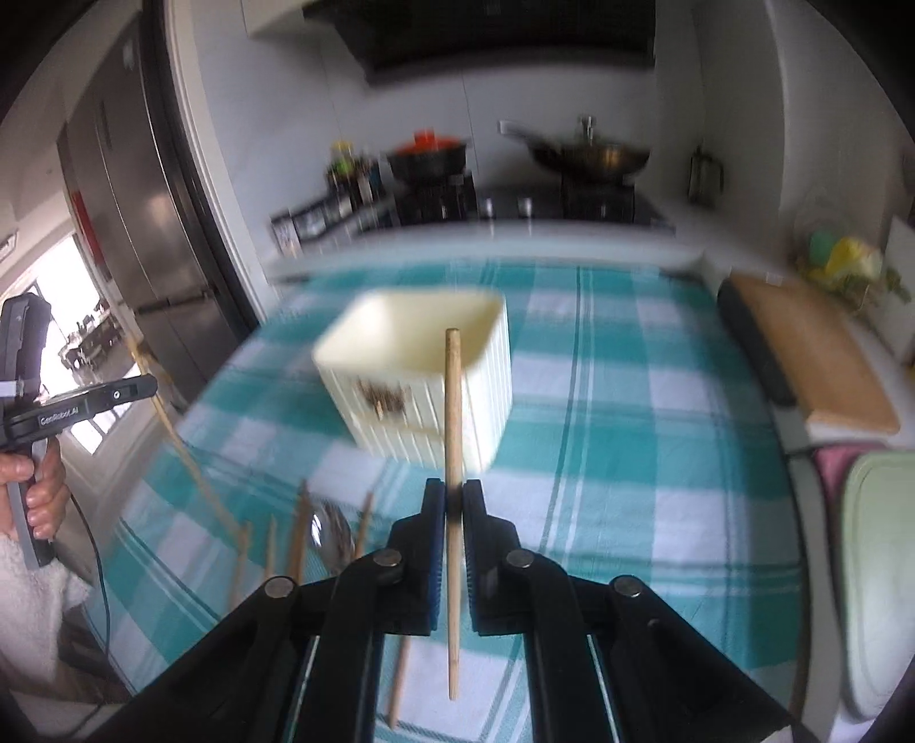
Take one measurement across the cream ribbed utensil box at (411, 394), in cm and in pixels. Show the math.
Physical span: about 17.9 cm
Edges: (411, 290), (412, 462)
Span in the image = sqrt((412 - 411)^2 + (462 - 290)^2) = 172 px
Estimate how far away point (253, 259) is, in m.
0.773
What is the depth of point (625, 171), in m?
0.623
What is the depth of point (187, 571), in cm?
28.3
